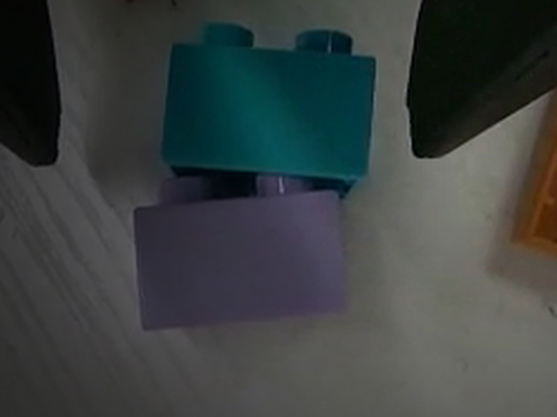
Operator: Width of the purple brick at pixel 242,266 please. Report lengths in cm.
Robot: Approximately 1.9 cm
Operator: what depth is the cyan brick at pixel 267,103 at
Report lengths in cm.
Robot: Approximately 13.5 cm
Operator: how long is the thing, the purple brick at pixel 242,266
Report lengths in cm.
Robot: Approximately 3.2 cm
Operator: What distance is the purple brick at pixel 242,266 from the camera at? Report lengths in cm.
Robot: Approximately 13.5 cm
